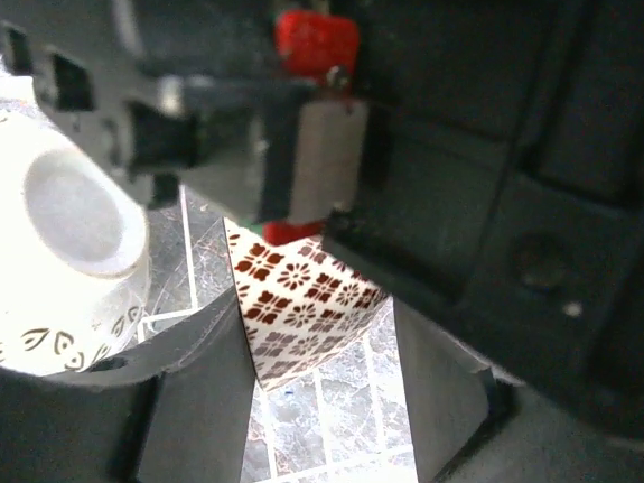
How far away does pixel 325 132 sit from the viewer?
0.111 ft

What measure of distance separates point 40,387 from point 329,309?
0.293 feet

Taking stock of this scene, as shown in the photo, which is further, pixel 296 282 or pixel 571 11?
pixel 296 282

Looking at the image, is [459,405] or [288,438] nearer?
[459,405]

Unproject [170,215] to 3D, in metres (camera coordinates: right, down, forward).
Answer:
(-0.088, -0.015, 0.256)

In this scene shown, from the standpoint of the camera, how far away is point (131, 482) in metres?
0.06

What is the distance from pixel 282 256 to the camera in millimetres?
114

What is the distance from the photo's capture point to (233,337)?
0.330ft

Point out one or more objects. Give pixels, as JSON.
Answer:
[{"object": "leaf-print band", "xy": [63, 343]}]

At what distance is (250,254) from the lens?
0.371ft

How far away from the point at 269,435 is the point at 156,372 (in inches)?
7.81

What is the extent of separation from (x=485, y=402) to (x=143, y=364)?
0.180 ft

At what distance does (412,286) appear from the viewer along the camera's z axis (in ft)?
0.12

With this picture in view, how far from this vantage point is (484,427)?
61mm

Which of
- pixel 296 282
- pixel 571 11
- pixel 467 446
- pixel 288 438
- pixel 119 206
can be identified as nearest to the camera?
pixel 571 11

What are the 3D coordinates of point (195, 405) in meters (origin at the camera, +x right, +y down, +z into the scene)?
(-0.021, 0.027, 0.074)

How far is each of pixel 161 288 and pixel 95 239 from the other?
11.7 centimetres

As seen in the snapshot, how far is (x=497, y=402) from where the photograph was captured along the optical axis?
0.06m
